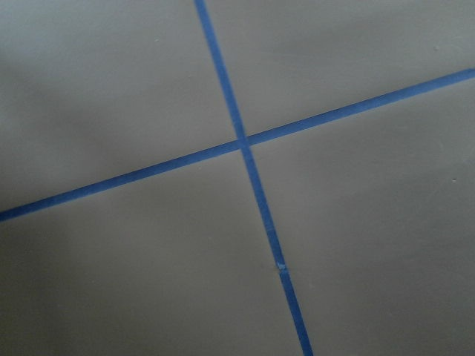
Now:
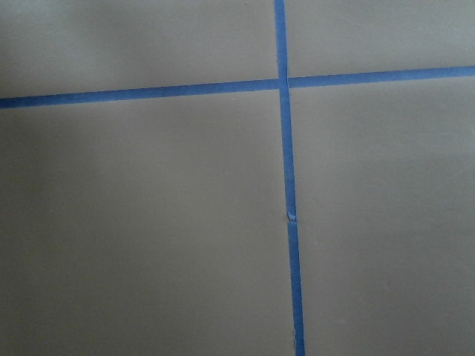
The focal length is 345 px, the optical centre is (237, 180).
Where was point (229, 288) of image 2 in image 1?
[237, 345]
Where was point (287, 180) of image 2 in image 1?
[268, 233]
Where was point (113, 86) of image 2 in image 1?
[87, 181]
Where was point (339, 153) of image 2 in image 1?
[312, 196]
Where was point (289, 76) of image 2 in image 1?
[247, 135]
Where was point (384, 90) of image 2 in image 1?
[342, 126]
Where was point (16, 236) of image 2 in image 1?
[33, 336]
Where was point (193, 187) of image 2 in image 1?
[181, 258]
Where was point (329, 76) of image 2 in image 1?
[286, 126]
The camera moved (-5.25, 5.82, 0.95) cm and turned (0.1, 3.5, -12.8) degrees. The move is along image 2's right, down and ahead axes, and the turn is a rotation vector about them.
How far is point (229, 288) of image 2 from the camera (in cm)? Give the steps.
Match in image 1: (237, 345)
Lens distortion: small
With the camera's turn undone = (237, 345) rotated by (-0.1, -3.5, 12.8) degrees = (179, 340)
Parallax in y = 340 - 288 = 52 px
Pixels from centre = 340 - 180 = 160 px
Depth = (focal length · move down - pixels from centre · move ahead) / parallax = (345 · 5.82 - 160 · 0.95) / 52 = (2007.9 - 152) / 52 = 1855.9 / 52 = 35.7 cm
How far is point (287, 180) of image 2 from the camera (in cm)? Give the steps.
Match in image 1: (268, 233)
Lens distortion: small
With the camera's turn undone = (268, 233) rotated by (-0.1, -3.5, 12.8) degrees = (234, 237)
Parallax in y = 237 - 180 = 57 px
Pixels from centre = 237 - 180 = 57 px
Depth = (focal length · move down - pixels from centre · move ahead) / parallax = (345 · 5.82 - 57 · 0.95) / 57 = (2007.9 - 54.15) / 57 = 1953.75 / 57 = 34.3 cm
